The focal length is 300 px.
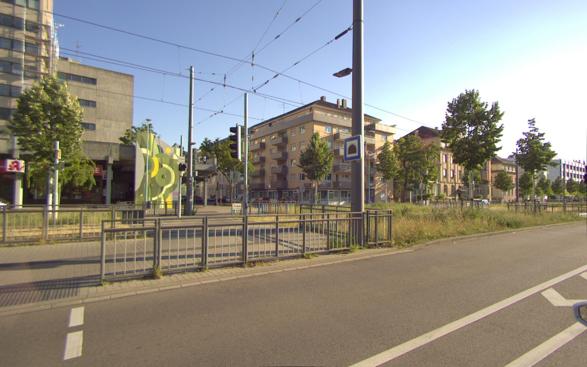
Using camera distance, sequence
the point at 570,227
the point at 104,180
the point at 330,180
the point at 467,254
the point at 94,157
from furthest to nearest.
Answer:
the point at 330,180, the point at 104,180, the point at 94,157, the point at 570,227, the point at 467,254

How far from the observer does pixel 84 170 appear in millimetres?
25639

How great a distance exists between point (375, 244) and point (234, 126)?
18.7ft

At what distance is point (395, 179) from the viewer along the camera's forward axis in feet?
228

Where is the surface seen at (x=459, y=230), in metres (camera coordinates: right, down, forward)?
(5.88, 1.55, 10.80)

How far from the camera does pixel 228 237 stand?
8.73 meters

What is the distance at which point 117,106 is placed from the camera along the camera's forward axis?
1968 inches

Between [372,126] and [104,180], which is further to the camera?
[372,126]

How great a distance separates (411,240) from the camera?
873 cm

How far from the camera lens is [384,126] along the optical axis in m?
59.9

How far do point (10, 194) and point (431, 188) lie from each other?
72.9 meters

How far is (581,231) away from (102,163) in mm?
43516

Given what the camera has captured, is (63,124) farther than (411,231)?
Yes

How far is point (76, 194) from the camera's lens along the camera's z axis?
35636 millimetres

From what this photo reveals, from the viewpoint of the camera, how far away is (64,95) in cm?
1469

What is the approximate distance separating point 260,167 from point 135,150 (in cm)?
3500

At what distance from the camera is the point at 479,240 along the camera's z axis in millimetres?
9207

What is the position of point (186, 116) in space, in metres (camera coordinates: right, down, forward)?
(-7.48, -4.58, 20.65)

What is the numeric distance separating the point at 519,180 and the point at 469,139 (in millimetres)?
50832

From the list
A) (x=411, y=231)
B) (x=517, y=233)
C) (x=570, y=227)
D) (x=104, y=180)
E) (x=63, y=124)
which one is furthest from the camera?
(x=104, y=180)

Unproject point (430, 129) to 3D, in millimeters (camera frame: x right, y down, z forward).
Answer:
(35508, -14259, 79052)

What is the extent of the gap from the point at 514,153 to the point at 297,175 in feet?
123

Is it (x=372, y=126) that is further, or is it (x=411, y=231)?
(x=372, y=126)
